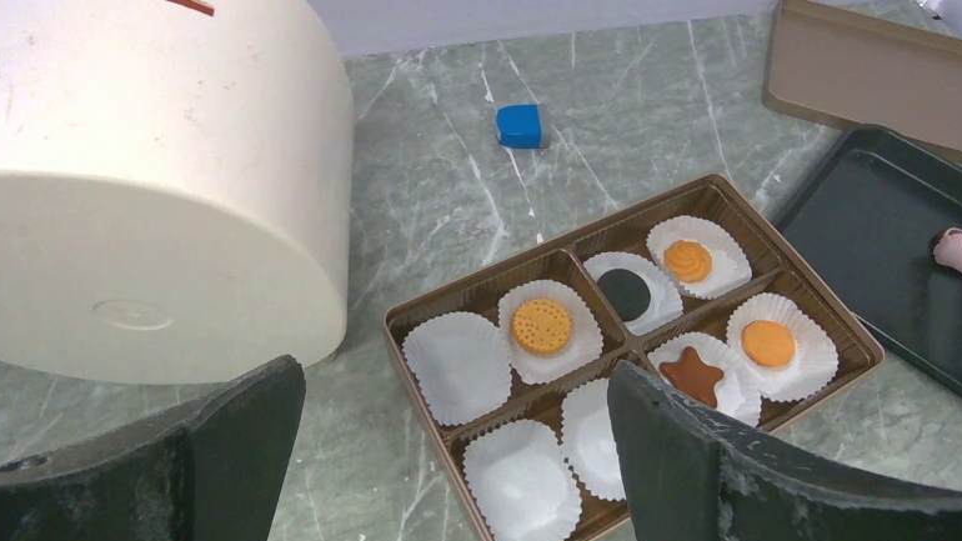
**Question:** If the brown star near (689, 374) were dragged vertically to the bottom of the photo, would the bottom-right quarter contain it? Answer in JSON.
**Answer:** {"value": "yes"}

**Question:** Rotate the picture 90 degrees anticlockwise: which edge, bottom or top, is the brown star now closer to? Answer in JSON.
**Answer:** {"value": "top"}

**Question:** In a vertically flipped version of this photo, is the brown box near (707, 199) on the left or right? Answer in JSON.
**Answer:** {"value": "right"}

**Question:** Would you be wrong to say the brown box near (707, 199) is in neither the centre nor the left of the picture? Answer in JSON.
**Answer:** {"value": "no"}

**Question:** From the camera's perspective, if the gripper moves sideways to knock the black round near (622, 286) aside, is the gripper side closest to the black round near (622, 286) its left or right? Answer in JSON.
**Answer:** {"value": "right"}

